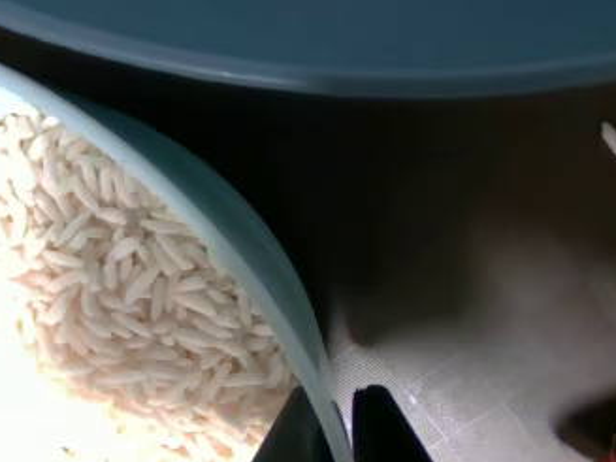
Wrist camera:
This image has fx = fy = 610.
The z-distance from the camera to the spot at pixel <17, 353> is 9.8 cm.
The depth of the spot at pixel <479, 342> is 10.9 cm.
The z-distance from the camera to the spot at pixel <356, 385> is 11.4 cm.
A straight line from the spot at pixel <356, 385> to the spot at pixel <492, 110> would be 5.5 cm long.
